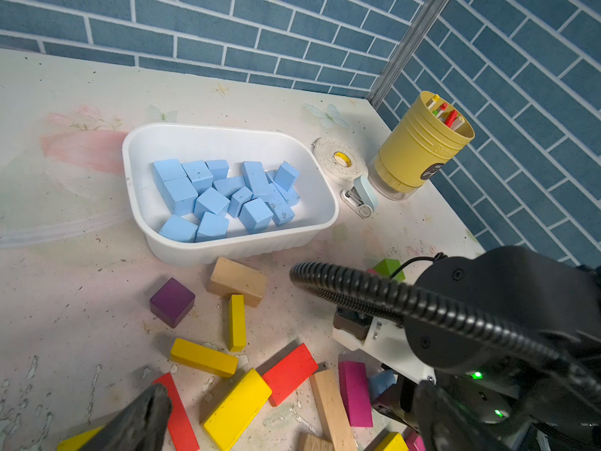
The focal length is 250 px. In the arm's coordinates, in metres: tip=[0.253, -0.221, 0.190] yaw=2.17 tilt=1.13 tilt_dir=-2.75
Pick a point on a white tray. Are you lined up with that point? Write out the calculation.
White tray: at (157, 141)
Going straight down, the gripper lands at: (218, 411)
Offset right in the image ≈ -0.115 m
Offset up in the image ≈ 0.249 m
Image right, in the arm's axes = (cos(yaw), sin(yaw)) = (cos(2.17), sin(2.17)) = (-0.564, 0.826)
Image up, in the arm's axes = (-sin(yaw), cos(yaw)) = (-0.826, -0.564)
Move = offset right × image right + offset up × image up = -0.115 × (-0.564, 0.826) + 0.249 × (-0.826, -0.564) = (-0.141, -0.235) m
Goal = tip + move = (0.253, -0.221) + (-0.141, -0.235) = (0.112, -0.456) m
Distance to move = √((-0.141)² + (-0.235)²) = 0.274 m
Lined up (within 0.02 m)? 0.274 ≥ 0.02, so no
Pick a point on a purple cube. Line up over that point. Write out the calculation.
Purple cube: at (172, 301)
Going straight down, the gripper lands at: (218, 411)
Offset right in the image ≈ -0.056 m
Offset up in the image ≈ 0.081 m
Image right, in the arm's axes = (cos(yaw), sin(yaw)) = (cos(2.17), sin(2.17)) = (-0.564, 0.826)
Image up, in the arm's axes = (-sin(yaw), cos(yaw)) = (-0.826, -0.564)
Move = offset right × image right + offset up × image up = -0.056 × (-0.564, 0.826) + 0.081 × (-0.826, -0.564) = (-0.035, -0.092) m
Goal = tip + move = (0.253, -0.221) + (-0.035, -0.092) = (0.218, -0.313) m
Distance to move = √((-0.035)² + (-0.092)²) = 0.098 m
Already lined up (within 0.02 m)? 0.098 ≥ 0.02, so no
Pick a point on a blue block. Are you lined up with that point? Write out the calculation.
Blue block: at (179, 230)
Going straight down, the gripper lands at: (218, 411)
Offset right in the image ≈ -0.067 m
Offset up in the image ≈ 0.154 m
Image right, in the arm's axes = (cos(yaw), sin(yaw)) = (cos(2.17), sin(2.17)) = (-0.564, 0.826)
Image up, in the arm's axes = (-sin(yaw), cos(yaw)) = (-0.826, -0.564)
Move = offset right × image right + offset up × image up = -0.067 × (-0.564, 0.826) + 0.154 × (-0.826, -0.564) = (-0.089, -0.142) m
Goal = tip + move = (0.253, -0.221) + (-0.089, -0.142) = (0.164, -0.363) m
Distance to move = √((-0.089)² + (-0.142)²) = 0.168 m
Lined up (within 0.02 m)? 0.168 ≥ 0.02, so no
